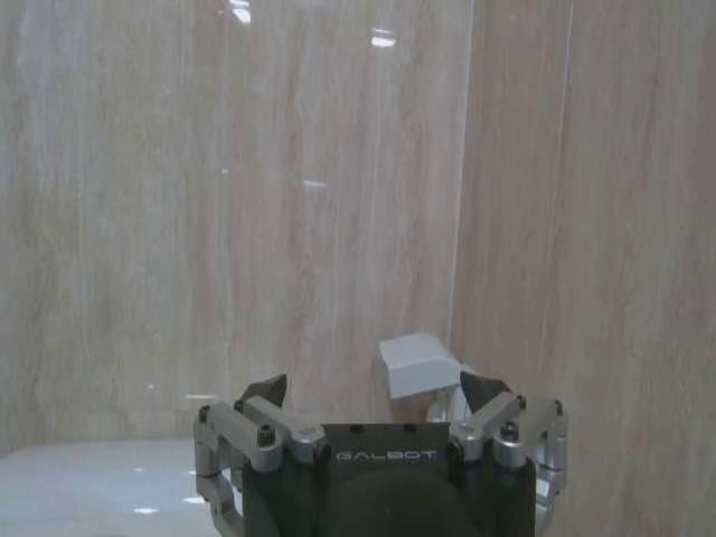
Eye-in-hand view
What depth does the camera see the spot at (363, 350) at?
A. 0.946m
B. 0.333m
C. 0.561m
C. 0.561m
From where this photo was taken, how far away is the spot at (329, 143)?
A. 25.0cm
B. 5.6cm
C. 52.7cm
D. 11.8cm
C. 52.7cm
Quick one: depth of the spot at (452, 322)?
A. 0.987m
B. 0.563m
B. 0.563m
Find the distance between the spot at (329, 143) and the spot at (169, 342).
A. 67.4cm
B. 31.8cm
B. 31.8cm
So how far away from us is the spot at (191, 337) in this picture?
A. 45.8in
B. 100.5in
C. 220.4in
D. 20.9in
D. 20.9in
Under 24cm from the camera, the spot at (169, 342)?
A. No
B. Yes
A. No
